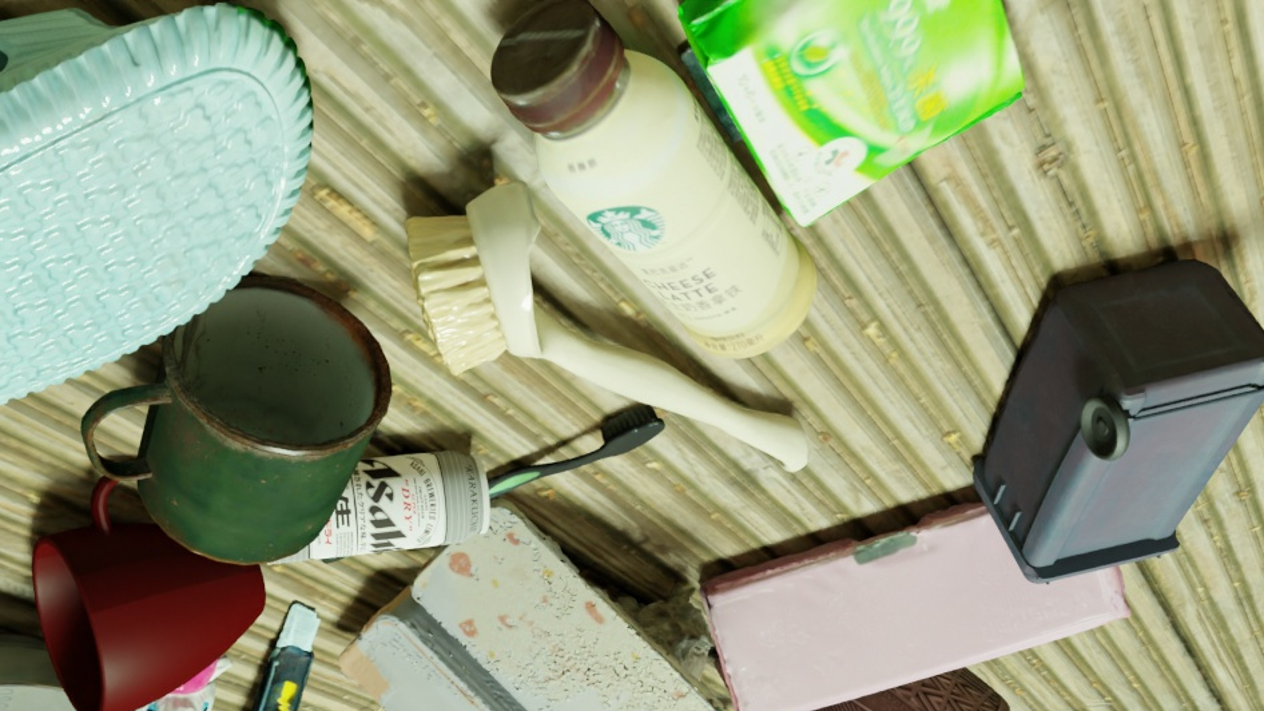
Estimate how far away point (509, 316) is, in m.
0.493
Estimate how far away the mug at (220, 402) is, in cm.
46.7
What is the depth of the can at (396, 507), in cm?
56.3
